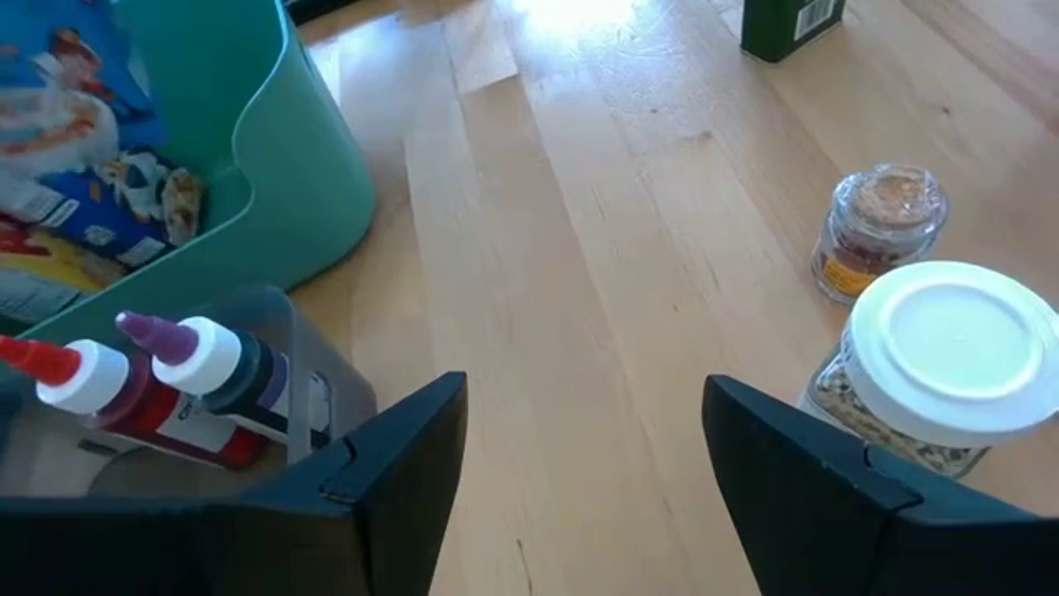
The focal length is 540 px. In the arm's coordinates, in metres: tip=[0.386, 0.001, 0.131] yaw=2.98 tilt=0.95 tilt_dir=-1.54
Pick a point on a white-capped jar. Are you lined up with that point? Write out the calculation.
White-capped jar: at (927, 373)
Going straight down, the gripper lands at: (644, 524)
Gap right in the picture: about 0.076 m
Gap up in the picture: about 0.009 m
Picture right, in the arm's axes = (cos(yaw), sin(yaw)) = (cos(2.98), sin(2.98)) = (-0.987, 0.161)
Picture up, in the arm's axes = (-sin(yaw), cos(yaw)) = (-0.161, -0.987)
Move = gap right * picture right + gap up * picture up = 0.076 * (-0.987, 0.161) + 0.009 * (-0.161, -0.987) = (-0.076, 0.003) m
Goal = tip + move = (0.386, 0.001) + (-0.076, 0.003) = (0.310, 0.004) m
Length of the move = sqrt((-0.076)^2 + 0.003^2) = 0.076 m
Lined up (within 0.02 m)? 0.076 >= 0.02, so no
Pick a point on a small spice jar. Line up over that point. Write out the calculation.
Small spice jar: at (874, 227)
Going straight down, the gripper lands at: (644, 524)
Gap right in the picture: about 0.103 m
Gap up in the picture: about 0.092 m
Picture right, in the arm's axes = (cos(yaw), sin(yaw)) = (cos(2.98), sin(2.98)) = (-0.987, 0.161)
Picture up, in the arm's axes = (-sin(yaw), cos(yaw)) = (-0.161, -0.987)
Move = gap right * picture right + gap up * picture up = 0.103 * (-0.987, 0.161) + 0.092 * (-0.161, -0.987) = (-0.116, -0.074) m
Goal = tip + move = (0.386, 0.001) + (-0.116, -0.074) = (0.270, -0.073) m
Length of the move = sqrt((-0.116)^2 + (-0.074)^2) = 0.138 m
Lined up to begin with (within 0.02 m)? 0.138 >= 0.02, so no
